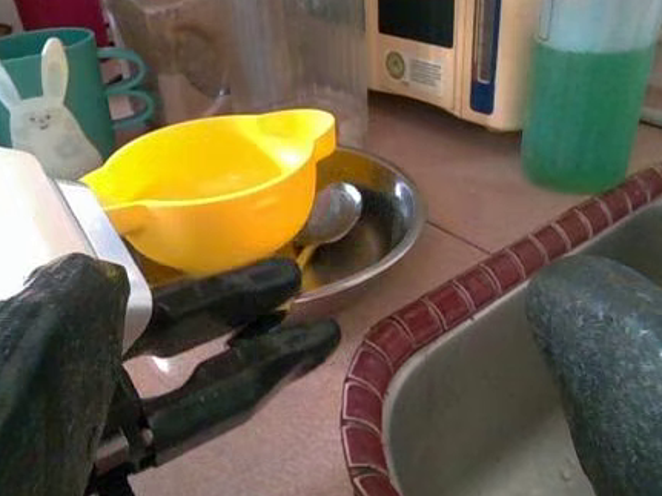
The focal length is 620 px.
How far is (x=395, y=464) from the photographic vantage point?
0.764ft

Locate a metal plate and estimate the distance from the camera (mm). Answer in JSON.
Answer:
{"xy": [381, 218], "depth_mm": 324}

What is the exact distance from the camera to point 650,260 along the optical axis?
0.387 metres

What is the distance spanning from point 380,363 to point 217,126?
16.2 centimetres

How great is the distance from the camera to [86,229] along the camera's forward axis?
126 millimetres

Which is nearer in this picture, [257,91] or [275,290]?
[275,290]

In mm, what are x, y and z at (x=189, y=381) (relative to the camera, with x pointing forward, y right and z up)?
(148, -34, -32)

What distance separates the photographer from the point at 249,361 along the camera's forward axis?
0.505 ft

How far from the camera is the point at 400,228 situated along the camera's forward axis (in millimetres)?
304

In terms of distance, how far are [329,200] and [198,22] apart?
0.168 m

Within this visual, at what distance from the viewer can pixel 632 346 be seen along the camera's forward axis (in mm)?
75

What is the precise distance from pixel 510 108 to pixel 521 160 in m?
0.032

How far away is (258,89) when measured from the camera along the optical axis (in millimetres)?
390

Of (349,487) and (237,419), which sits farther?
(349,487)

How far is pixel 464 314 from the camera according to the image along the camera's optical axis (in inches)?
11.54

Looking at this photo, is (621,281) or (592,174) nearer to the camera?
(621,281)

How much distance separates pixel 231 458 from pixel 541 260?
0.190 metres

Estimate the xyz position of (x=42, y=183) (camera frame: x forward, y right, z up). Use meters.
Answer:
(0.129, -0.063, 0.014)
